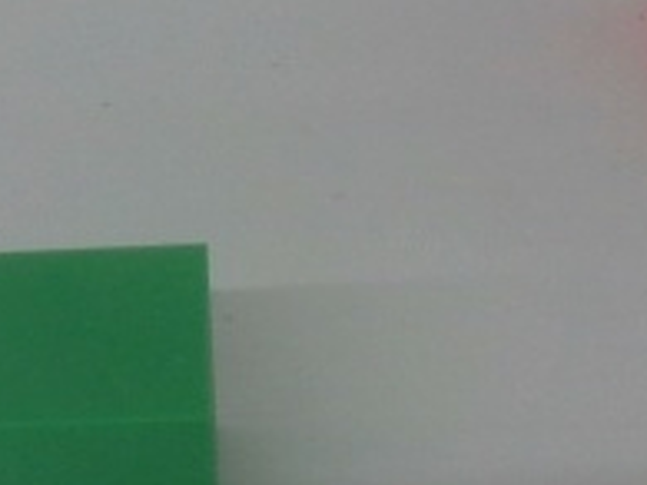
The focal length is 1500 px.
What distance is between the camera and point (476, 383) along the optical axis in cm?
34.2

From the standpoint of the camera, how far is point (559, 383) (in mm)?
342

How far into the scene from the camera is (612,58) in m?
0.453

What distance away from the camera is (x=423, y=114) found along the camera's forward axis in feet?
1.413

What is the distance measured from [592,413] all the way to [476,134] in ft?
0.364

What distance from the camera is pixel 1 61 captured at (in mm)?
462

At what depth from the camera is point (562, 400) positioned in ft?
1.110

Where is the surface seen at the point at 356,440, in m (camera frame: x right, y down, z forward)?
(0.007, 0.043, 0.329)

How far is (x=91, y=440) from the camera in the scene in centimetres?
26.2

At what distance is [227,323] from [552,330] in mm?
75

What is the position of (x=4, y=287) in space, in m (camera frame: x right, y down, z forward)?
(-0.062, 0.009, 0.287)

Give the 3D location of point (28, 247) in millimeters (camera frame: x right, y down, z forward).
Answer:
(-76, 1, 384)

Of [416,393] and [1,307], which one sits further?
[416,393]

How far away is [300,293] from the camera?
0.368 metres

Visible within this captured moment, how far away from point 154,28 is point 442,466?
21.0cm

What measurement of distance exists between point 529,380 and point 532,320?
0.021 metres

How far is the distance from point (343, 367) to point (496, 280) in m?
0.047

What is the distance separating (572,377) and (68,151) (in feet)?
0.516

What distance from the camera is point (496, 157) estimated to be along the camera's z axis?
1.354 ft
